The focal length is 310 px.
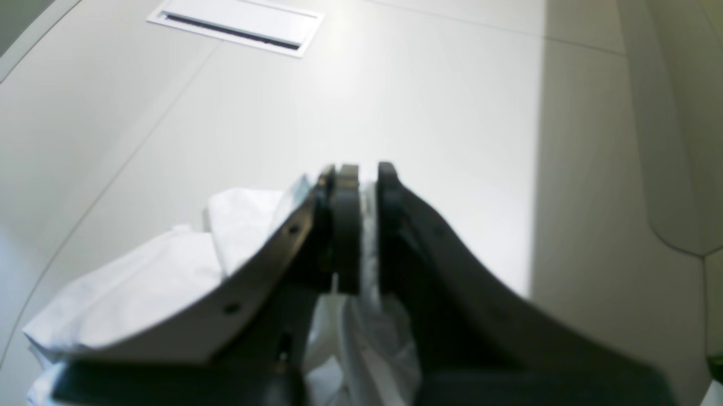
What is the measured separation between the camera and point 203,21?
0.422 m

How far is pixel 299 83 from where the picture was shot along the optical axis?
0.375m

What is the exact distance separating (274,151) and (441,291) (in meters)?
0.292

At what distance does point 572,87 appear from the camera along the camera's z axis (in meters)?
0.395

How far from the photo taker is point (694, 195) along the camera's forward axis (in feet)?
1.070

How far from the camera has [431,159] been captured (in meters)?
0.332

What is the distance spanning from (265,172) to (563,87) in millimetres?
383

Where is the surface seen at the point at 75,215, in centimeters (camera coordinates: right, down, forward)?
(-26.6, 1.1, 28.3)

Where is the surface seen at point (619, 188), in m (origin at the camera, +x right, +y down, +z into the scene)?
(0.273, -0.016, 0.326)

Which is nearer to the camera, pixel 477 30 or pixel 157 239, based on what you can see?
pixel 157 239

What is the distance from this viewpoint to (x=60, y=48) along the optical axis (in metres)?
0.385

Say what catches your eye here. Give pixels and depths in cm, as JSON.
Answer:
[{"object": "flat rectangular slotted plate", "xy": [235, 26], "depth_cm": 42.0}]

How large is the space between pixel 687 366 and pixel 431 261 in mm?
331

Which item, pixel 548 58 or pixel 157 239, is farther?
pixel 548 58

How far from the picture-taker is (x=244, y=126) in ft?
1.116

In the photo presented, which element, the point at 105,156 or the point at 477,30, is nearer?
the point at 105,156

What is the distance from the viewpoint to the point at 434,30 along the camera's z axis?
0.437m

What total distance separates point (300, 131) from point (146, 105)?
179 mm
